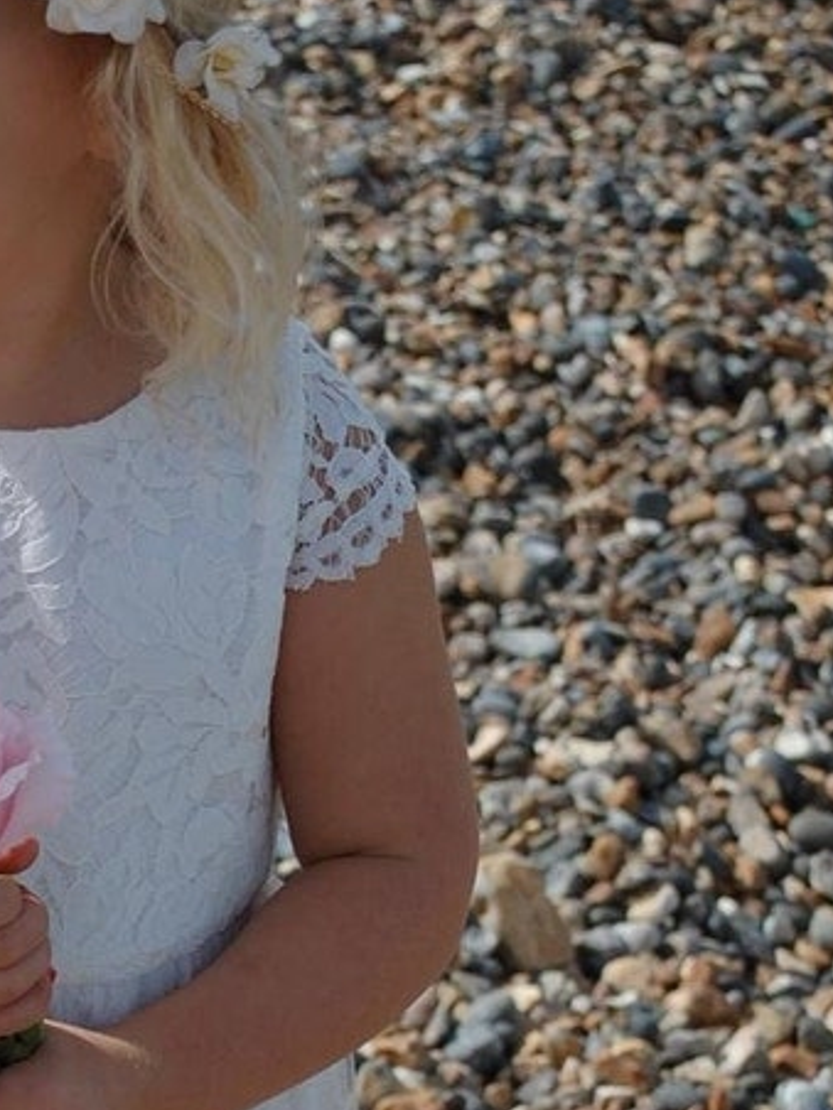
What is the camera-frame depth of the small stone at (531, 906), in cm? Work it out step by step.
Edge pixels: (489, 856), (552, 971)
Physical size across the view ≈ 15.5 cm
Apparent size = √((552 − 489)² + (971 − 856)²) = 131 px
Focal length ≈ 3040 px
Distance from the camera = focal length × physical size / apparent size = 3040 × 15.5 / 131 = 359.7 cm
